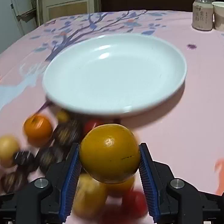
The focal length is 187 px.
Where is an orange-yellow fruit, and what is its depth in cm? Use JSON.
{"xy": [109, 152], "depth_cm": 10.1}
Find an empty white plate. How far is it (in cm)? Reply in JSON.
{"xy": [113, 73], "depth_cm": 35.0}
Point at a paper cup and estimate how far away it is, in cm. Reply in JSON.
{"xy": [222, 15], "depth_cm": 43.1}
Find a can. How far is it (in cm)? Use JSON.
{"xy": [202, 14], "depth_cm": 44.8}
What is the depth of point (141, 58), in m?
0.38
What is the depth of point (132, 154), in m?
0.10
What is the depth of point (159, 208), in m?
0.06
